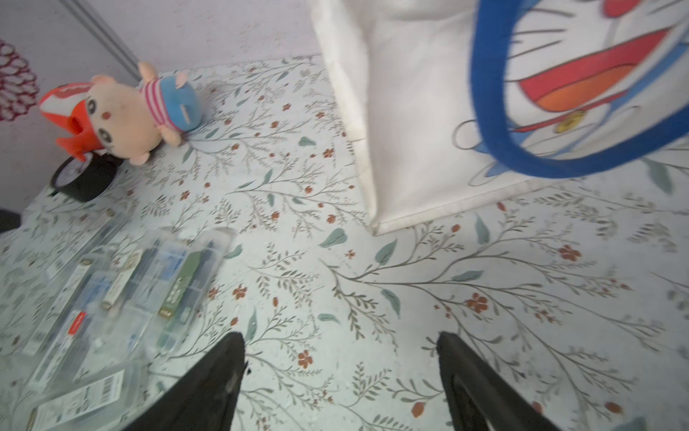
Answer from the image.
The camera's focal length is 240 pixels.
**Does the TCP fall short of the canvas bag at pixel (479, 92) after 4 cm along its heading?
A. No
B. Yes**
B

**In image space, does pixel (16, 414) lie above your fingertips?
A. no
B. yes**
A

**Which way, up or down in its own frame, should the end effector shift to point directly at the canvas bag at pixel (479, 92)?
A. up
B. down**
A

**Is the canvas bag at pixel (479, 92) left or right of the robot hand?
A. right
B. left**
A

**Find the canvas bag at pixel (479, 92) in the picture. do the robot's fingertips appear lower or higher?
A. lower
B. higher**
A

